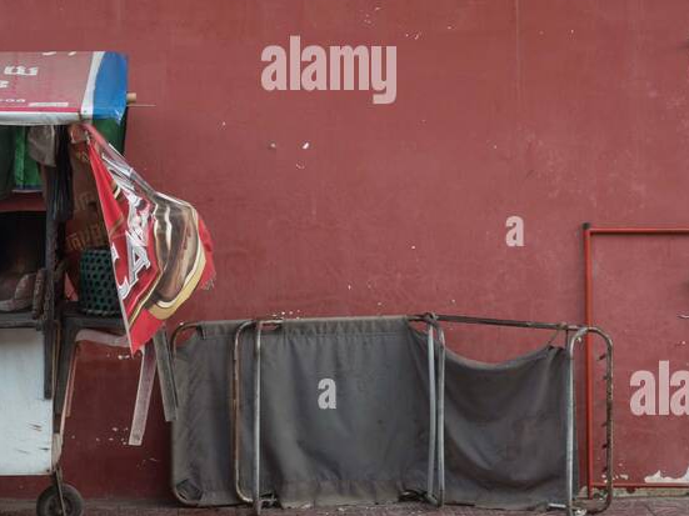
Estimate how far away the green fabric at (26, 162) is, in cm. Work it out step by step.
Endpoints: (26, 127), (28, 192)
Real span ≈ 37.2 cm
Apparent span = sqrt((28 - 26)^2 + (192 - 127)^2) = 65 px
Focal length ≈ 1670 px
Distance from the camera = focal length * real span / apparent span = 1670 * 37.2 / 65 = 955.8 cm
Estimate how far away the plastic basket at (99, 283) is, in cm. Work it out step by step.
Endpoints: (90, 248), (102, 318)
Real span ≈ 40.6 cm
Apparent span = sqrt((102 - 90)^2 + (318 - 248)^2) = 71 px
Distance from the camera = focal length * real span / apparent span = 1670 * 40.6 / 71 = 955.0 cm
